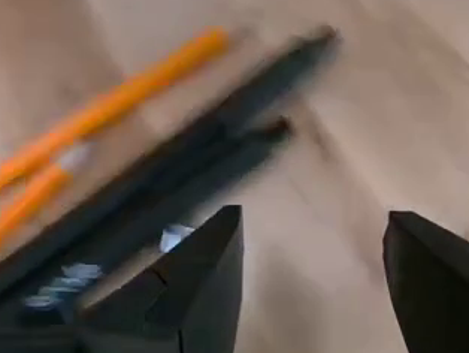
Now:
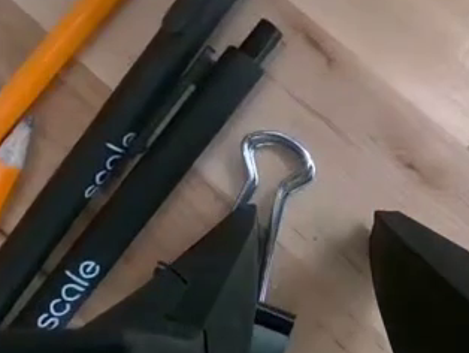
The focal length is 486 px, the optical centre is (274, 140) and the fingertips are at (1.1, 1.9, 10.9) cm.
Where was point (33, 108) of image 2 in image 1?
[97, 133]
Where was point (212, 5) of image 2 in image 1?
[250, 96]
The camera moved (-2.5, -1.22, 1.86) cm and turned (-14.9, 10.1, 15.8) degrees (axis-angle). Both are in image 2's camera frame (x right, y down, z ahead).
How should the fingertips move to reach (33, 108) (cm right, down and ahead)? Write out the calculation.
In image 1: (97, 133)
Lens distortion: small
With the camera's turn undone = (97, 133) rotated by (14.9, -10.1, -15.8) degrees = (-26, 66)
Shift in x = -26 - 33 = -59 px
Pixels from centre = -26 - 274 = -300 px
Depth = (focal length × move right - pixels from centre × move ahead) / shift = (486 × (-2.5) - (-300) × 1.86) / (-59) = (-1215 - (-558)) / (-59) = -657 / (-59) = 11.1 cm
Right of the camera = (x - centre x) × depth / focal length = (33 - 274) × 11.1 / 486 = -5.5 cm
Down from the camera = (y - centre y) × depth / focal length = (108 - 140) × 11.1 / 486 = -0.7 cm
From the fingertips = (right, down, depth) - fingertips = (-5.5, -0.7, 11.1) - (1.1, 1.9, 10.9) = (-6.6, -2.6, 0.2) cm
Between the fingers? no
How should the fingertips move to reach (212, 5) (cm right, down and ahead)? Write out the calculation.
In image 1: (250, 96)
Lens distortion: small
With the camera's turn undone = (250, 96) rotated by (14.9, -10.1, -15.8) degrees = (128, -18)
Shift in x = 128 - 212 = -84 px
Pixels from centre = 128 - 274 = -146 px
Depth = (focal length × move right - pixels from centre × move ahead) / shift = (486 × (-2.5) - (-146) × 1.86) / (-84) = (-1215 - (-271.56)) / (-84) = -943.44 / (-84) = 11.2 cm
Right of the camera = (x - centre x) × depth / focal length = (212 - 274) × 11.2 / 486 = -1.4 cm
Down from the camera = (y - centre y) × depth / focal length = (5 - 140) × 11.2 / 486 = -3.1 cm
From the fingertips = (right, down, depth) - fingertips = (-1.4, -3.1, 11.2) - (1.1, 1.9, 10.9) = (-2.5, -5.0, 0.3) cm
Between the fingers? no
